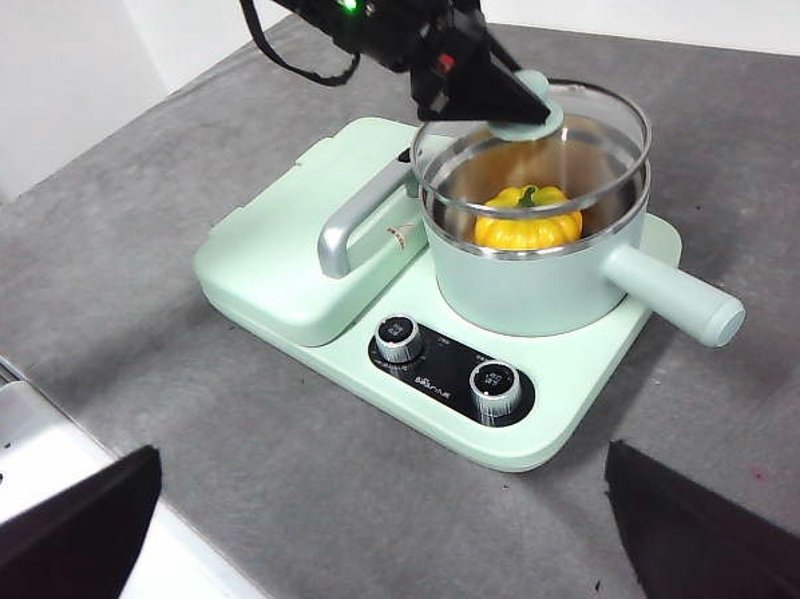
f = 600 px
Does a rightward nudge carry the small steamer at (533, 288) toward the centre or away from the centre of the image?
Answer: Away from the centre.
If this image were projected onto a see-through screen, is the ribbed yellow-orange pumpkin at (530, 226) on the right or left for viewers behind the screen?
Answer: Left.
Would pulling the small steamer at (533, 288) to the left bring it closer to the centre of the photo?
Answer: Yes.
